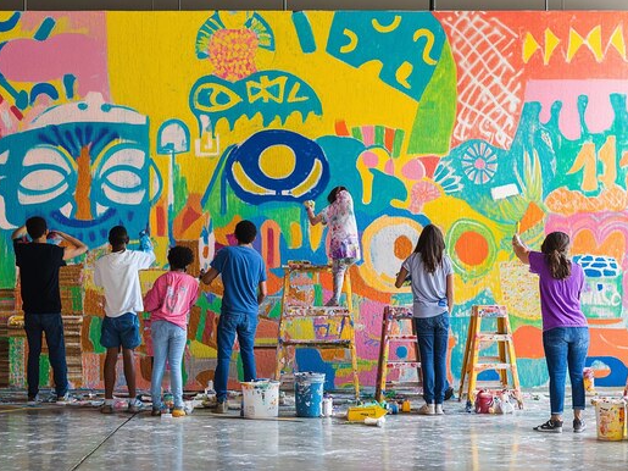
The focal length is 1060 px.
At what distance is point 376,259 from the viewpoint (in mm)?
11049

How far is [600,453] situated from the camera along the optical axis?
23.8ft

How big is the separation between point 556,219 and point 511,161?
77cm

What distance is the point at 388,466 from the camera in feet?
22.1

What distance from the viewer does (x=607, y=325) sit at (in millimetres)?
11042

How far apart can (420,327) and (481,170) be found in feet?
8.24

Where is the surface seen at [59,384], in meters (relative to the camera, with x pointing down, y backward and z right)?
(1.40, -9.96, -2.39)

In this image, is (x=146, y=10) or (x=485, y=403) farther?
(x=146, y=10)

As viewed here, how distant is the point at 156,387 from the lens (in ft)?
29.8

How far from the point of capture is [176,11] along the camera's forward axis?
11264 millimetres

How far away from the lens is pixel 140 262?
30.9 ft

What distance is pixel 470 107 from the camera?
1116 centimetres

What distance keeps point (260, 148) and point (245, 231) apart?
200cm

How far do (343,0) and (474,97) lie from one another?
6.02ft

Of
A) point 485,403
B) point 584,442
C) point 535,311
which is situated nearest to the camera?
point 584,442

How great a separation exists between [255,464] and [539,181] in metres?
5.55

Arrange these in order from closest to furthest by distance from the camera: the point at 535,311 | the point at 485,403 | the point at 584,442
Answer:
the point at 584,442 < the point at 485,403 < the point at 535,311

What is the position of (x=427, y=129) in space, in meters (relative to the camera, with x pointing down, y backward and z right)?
(-1.11, -11.14, 1.20)

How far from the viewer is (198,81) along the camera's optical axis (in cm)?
1115

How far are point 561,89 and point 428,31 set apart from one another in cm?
154

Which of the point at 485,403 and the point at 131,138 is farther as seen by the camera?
the point at 131,138

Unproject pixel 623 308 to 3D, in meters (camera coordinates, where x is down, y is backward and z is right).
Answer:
(0.76, -11.06, 3.25)

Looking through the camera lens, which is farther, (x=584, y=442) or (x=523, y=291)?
(x=523, y=291)
